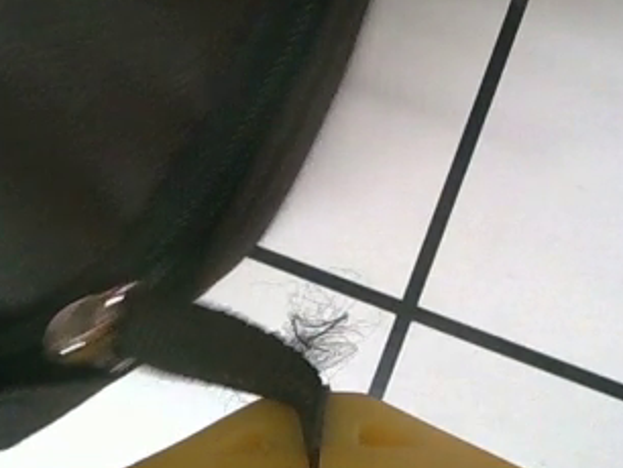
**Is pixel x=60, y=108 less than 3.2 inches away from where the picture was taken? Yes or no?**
no

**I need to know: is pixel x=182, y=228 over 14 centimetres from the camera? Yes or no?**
yes

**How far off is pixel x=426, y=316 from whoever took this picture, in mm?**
It's 207 millimetres away.

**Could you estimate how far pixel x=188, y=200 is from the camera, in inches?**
It's about 7.9 inches away.

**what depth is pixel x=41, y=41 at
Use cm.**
Close to 18.6 centimetres.

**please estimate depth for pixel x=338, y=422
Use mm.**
It's about 85 millimetres away.

